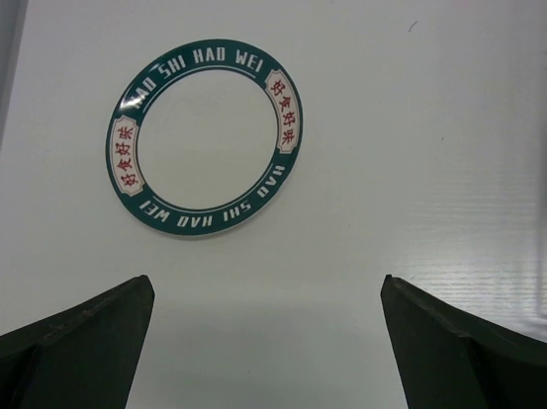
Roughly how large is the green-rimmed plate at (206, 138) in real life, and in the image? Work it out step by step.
Physical size ≈ 18.4 cm
Edges: (144, 223), (263, 51)
Size in the image = √((263 − 144)² + (223 − 51)²) = 209 px
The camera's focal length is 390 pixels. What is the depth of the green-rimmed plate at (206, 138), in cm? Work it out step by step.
Distance = focal length × physical size / size in the image = 390 × 18.4 / 209 = 34.3 cm
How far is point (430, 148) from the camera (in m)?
0.30
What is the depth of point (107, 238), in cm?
35.1
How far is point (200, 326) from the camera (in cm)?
31.7
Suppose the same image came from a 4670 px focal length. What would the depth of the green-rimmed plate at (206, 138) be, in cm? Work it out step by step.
Distance = focal length × physical size / size in the image = 4670 × 18.4 / 209 = 411.1 cm
